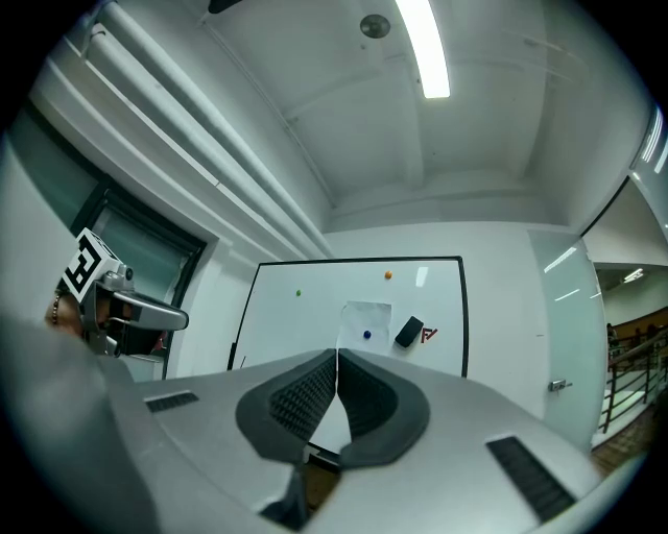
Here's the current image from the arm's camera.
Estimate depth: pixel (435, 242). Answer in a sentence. That's 1.39 m.
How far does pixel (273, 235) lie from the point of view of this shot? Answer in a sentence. Its depth is about 1.26 m.
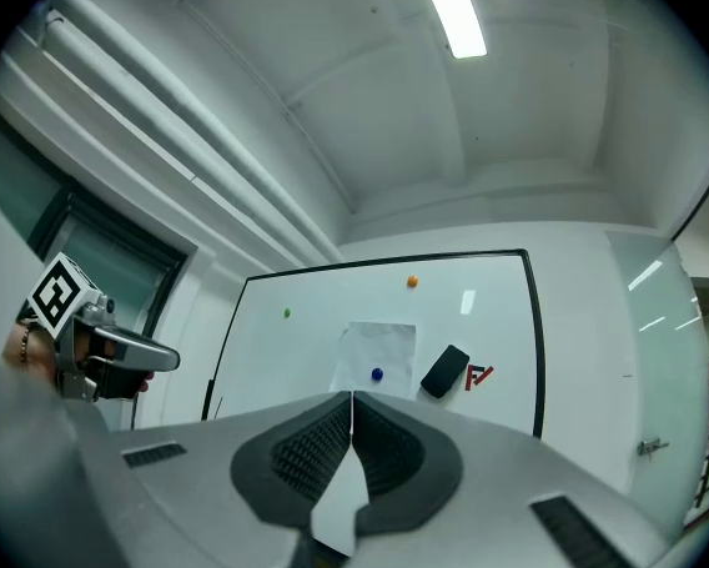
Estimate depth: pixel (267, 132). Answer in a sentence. That's 1.22 m.
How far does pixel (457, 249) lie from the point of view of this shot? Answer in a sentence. Its depth is about 1.32 m.
